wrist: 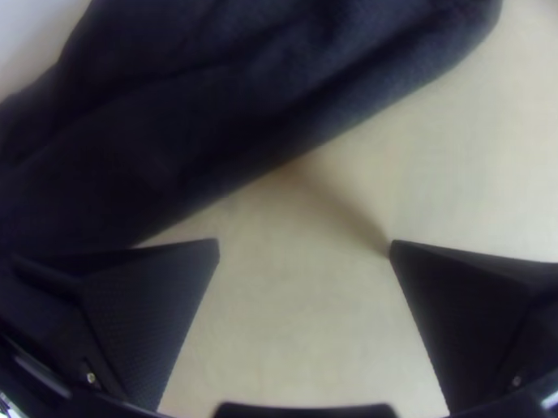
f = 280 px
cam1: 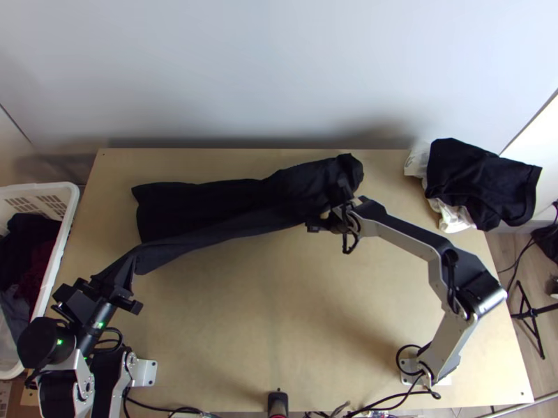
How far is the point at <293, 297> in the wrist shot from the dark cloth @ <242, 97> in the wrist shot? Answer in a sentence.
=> The estimated distance from the dark cloth @ <242, 97> in the wrist shot to the point at <293, 297> in the wrist shot is 3.8 inches.
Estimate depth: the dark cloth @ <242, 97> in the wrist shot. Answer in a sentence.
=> Along the camera's viewing axis, the dark cloth @ <242, 97> in the wrist shot is 5.0 inches out.
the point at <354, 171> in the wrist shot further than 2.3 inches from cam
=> Yes.
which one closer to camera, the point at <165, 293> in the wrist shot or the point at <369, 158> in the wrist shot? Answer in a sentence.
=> Of the two, the point at <165, 293> in the wrist shot and the point at <369, 158> in the wrist shot, the one nearest the camera is the point at <165, 293> in the wrist shot.
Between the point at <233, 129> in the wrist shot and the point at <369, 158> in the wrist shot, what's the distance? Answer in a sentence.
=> From the point at <233, 129> in the wrist shot to the point at <369, 158> in the wrist shot it is 2.6 inches.
